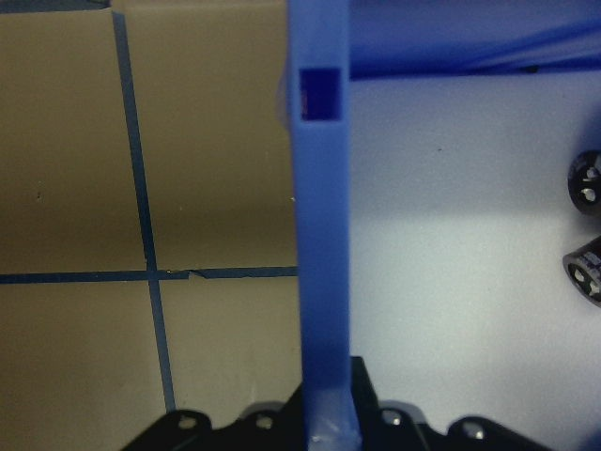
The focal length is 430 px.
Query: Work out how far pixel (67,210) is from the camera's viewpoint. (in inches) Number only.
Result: 16.0
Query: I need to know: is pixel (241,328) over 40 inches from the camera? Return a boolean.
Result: false
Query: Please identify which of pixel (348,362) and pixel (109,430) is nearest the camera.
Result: pixel (348,362)
